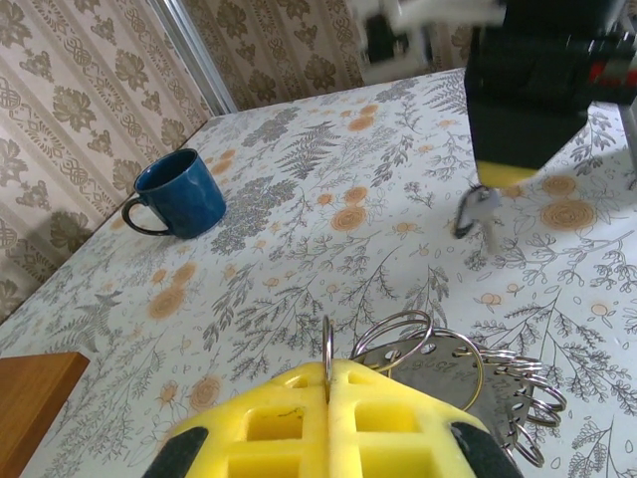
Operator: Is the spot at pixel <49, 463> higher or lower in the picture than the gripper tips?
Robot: lower
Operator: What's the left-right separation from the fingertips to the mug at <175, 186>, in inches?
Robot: left by 6.8
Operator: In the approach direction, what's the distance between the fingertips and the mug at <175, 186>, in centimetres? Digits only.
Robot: 36.1
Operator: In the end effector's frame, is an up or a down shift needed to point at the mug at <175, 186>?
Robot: down
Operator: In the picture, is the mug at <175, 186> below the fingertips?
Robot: no
